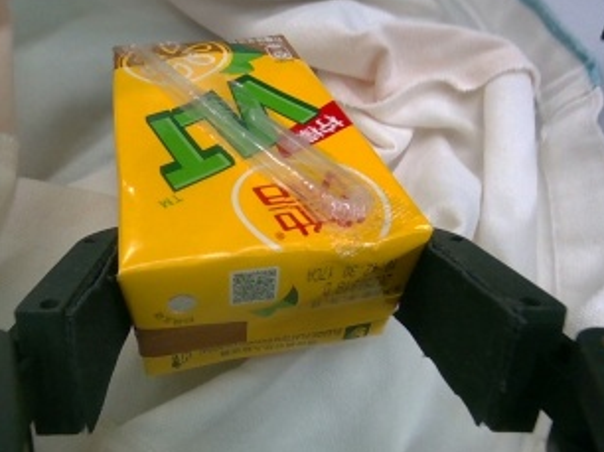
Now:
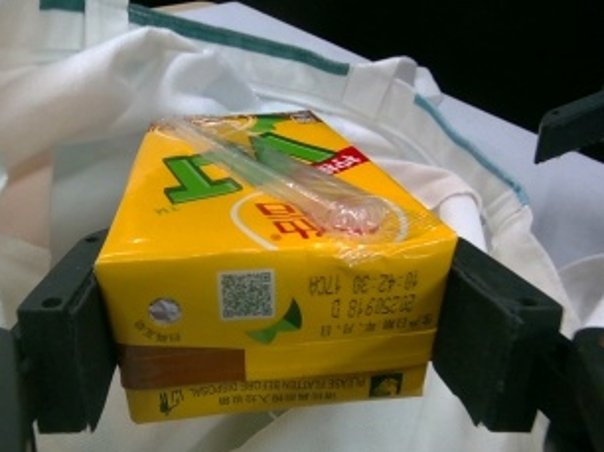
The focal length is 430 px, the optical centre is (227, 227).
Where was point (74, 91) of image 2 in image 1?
out of view
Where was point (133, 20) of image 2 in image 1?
out of view
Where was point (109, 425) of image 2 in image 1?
hidden
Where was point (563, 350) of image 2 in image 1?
on the gripper
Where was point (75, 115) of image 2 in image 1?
out of view
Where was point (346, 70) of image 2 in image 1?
out of view
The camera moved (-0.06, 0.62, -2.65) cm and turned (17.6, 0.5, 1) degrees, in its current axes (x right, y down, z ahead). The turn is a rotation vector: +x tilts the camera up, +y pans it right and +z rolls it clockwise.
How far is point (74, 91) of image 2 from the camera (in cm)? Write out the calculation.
In image 1: out of view, so can't triangulate
Depth: about 16.6 cm
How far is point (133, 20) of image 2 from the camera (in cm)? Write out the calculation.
In image 1: out of view, so can't triangulate
Depth: about 20.9 cm
